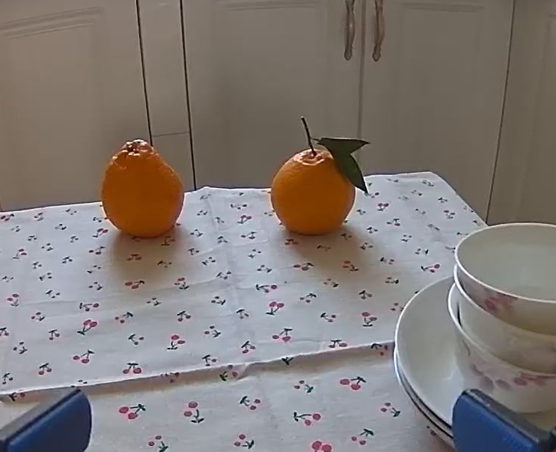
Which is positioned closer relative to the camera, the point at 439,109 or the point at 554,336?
the point at 554,336

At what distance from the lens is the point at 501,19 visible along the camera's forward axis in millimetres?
1176

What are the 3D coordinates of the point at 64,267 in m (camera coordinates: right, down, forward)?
(-0.201, 0.037, 0.499)

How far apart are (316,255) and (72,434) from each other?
0.404 meters

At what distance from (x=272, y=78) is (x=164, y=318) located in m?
0.830

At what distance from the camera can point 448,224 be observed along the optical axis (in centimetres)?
57.2

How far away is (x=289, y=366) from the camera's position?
386mm

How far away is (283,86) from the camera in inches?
46.42

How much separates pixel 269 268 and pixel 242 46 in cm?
74.8

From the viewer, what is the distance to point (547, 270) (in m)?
0.328

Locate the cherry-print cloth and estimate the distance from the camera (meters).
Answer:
(205, 298), 0.459 meters

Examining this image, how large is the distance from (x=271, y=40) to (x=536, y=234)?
901 millimetres

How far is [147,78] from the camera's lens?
111.6 centimetres

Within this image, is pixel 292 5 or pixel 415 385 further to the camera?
pixel 292 5

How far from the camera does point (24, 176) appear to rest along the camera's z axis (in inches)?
45.41

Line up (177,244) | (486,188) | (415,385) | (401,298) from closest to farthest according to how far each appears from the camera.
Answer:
(415,385) < (401,298) < (177,244) < (486,188)

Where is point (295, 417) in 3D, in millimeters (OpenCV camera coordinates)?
(11, 122, 342)

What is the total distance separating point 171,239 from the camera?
21.53 inches
